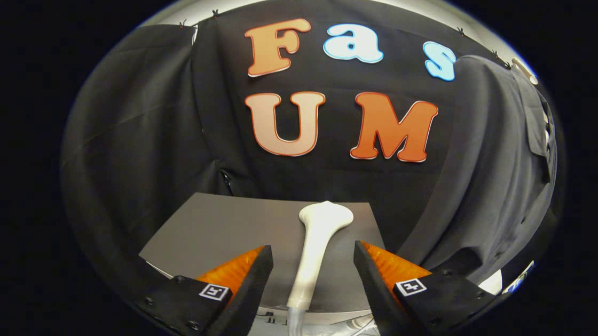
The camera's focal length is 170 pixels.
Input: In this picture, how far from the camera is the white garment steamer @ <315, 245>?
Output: 23 cm
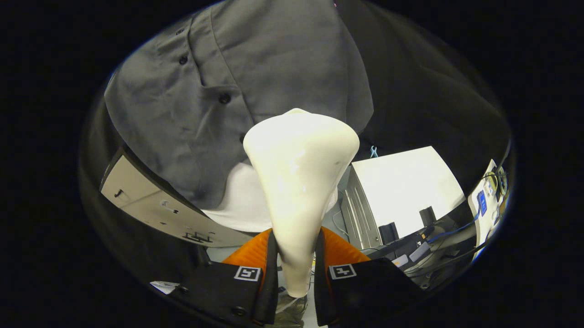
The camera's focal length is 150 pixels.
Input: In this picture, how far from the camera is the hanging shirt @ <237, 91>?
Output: 18 cm
